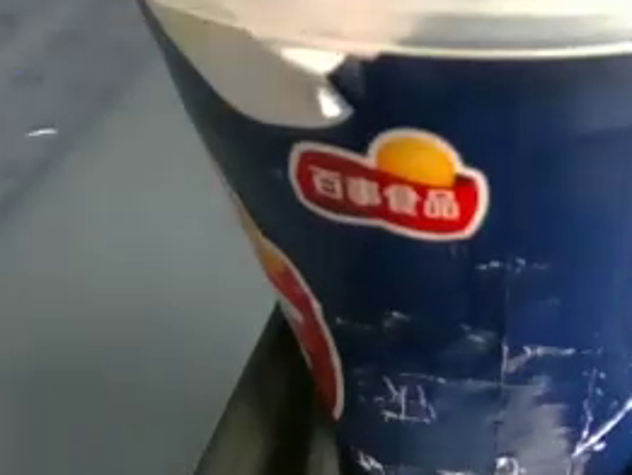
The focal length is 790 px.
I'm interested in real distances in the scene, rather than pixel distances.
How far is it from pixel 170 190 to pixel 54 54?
0.225ft

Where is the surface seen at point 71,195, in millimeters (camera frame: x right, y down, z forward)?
(-93, -15, 324)

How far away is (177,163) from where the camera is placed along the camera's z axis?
0.335 metres

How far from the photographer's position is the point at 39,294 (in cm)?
29.3

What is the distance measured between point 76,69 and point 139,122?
0.032 m

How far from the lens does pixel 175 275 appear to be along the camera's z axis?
0.296 meters

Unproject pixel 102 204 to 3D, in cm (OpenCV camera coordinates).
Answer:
(-8.1, -1.2, 32.0)

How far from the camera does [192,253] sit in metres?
0.302

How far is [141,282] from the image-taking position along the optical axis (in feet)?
0.965

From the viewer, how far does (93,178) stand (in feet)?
1.084

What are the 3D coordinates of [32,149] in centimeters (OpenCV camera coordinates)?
(-10.8, -3.3, 32.7)

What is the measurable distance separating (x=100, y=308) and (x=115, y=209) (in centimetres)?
4.6

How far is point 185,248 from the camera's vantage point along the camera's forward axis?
0.995ft

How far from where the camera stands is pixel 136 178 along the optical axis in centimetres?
32.9

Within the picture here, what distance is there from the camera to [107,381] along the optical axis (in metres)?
0.270
